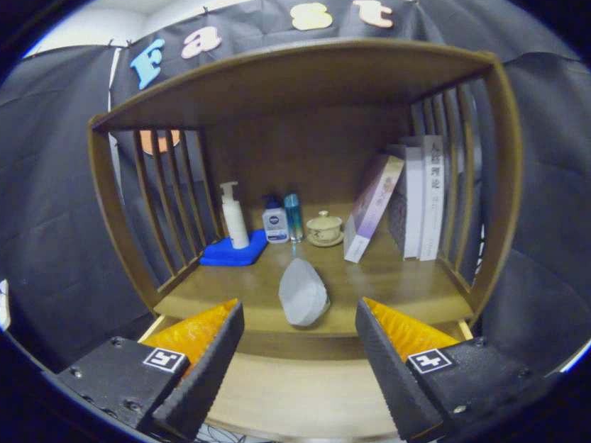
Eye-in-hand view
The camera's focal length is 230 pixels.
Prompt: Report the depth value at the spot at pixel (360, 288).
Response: 357mm, roughly.

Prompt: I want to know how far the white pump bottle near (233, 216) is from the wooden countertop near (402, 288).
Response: 407mm

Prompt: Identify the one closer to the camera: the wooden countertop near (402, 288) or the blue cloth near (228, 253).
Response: Closer: the wooden countertop

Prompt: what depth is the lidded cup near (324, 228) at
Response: Approximately 512mm.

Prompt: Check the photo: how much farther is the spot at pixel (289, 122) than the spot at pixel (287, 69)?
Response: The spot at pixel (289, 122) is farther by 272mm.

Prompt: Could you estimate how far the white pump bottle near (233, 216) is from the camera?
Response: The white pump bottle near (233, 216) sits about 534mm away.

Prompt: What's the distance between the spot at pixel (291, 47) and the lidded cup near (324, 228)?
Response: Just about 418mm.

